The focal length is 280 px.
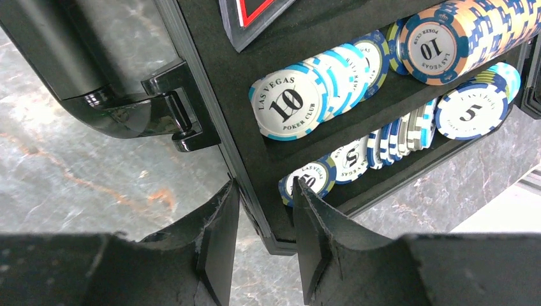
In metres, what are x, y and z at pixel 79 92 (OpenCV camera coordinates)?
(-0.079, -0.026, 0.114)

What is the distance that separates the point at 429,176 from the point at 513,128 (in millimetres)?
134

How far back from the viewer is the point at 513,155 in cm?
34.8

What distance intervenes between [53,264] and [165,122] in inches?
3.54

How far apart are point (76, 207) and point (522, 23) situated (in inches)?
10.05

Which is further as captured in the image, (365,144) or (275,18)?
(365,144)

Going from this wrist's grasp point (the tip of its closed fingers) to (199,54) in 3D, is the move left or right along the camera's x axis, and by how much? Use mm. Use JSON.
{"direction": "left", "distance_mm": 24}

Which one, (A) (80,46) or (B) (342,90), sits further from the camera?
(B) (342,90)

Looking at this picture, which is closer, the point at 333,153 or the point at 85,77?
the point at 85,77

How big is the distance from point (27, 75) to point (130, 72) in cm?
4.3

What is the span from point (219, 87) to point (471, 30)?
0.118m

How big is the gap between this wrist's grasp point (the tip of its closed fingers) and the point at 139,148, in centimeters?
7.5

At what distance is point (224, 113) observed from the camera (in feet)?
0.369

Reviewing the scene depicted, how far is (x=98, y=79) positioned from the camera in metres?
0.118

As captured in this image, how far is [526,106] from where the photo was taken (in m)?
0.209

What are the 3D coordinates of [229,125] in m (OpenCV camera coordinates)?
(-0.017, -0.012, 0.116)

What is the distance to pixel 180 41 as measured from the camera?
9.6 cm

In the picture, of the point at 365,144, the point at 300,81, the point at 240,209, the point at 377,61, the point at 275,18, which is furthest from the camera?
the point at 240,209

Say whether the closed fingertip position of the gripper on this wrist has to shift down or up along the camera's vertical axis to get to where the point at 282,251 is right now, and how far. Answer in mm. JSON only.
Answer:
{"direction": "down", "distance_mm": 40}

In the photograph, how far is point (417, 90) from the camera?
15.5 cm

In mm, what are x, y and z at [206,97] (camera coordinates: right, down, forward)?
(-24, -22, 107)

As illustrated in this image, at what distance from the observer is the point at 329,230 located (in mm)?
79

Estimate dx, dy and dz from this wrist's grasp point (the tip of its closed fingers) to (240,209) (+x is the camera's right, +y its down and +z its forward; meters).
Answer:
(-0.019, 0.024, 0.054)

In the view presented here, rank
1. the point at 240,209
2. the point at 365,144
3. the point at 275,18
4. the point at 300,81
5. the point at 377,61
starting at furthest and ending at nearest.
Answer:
the point at 240,209
the point at 365,144
the point at 377,61
the point at 300,81
the point at 275,18

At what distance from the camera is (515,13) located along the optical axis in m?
0.133

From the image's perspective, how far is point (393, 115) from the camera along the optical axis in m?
0.154
